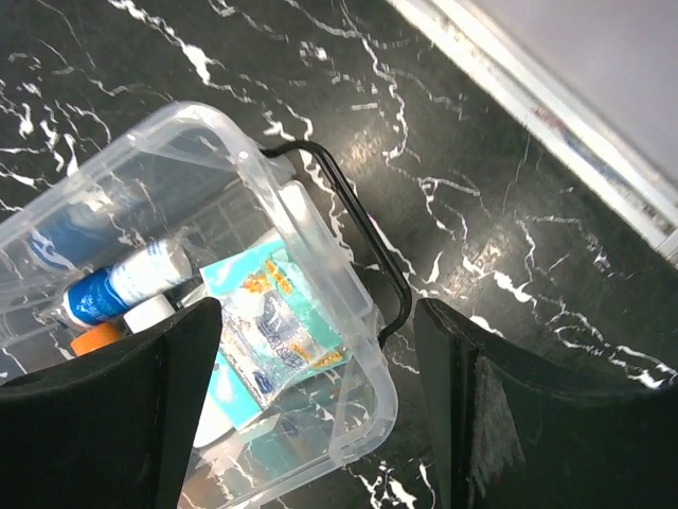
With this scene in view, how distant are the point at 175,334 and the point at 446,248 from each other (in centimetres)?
21.2

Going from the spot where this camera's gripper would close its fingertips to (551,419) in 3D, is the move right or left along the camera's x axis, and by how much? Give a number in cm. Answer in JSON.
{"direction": "right", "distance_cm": 3.7}

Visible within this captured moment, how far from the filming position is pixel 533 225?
0.276 meters

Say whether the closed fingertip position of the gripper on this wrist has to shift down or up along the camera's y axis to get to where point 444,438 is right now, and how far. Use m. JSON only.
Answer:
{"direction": "down", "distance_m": 0.031}

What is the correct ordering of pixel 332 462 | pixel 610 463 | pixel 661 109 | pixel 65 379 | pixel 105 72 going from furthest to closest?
1. pixel 105 72
2. pixel 661 109
3. pixel 332 462
4. pixel 65 379
5. pixel 610 463

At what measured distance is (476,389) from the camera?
0.284 ft

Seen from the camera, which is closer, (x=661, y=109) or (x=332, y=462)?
(x=332, y=462)

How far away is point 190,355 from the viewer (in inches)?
4.57

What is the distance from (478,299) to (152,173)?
215 millimetres

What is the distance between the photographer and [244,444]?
25.1cm

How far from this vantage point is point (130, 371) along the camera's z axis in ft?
0.272

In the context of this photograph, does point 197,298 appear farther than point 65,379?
Yes

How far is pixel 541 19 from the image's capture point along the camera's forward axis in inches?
10.16

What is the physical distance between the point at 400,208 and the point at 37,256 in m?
0.214

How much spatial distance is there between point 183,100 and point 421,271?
0.202 metres

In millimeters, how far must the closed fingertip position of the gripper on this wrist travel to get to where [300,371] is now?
123

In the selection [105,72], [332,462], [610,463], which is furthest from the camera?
[105,72]

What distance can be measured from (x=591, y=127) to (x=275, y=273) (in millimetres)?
224

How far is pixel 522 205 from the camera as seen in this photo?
0.275 m

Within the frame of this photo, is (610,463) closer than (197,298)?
Yes

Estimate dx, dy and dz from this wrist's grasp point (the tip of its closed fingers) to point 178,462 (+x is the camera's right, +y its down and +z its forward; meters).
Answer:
(-0.034, 0.037, -0.041)

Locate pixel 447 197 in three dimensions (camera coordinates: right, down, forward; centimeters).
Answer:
(7.2, -4.1, 27.9)

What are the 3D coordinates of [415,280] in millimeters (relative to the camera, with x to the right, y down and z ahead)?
(52, 15, 287)

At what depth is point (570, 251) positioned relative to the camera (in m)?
0.276

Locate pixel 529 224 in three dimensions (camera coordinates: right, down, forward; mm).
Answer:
(126, -23, 276)

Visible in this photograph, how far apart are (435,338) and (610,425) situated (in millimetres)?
69

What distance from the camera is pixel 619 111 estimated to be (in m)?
0.263
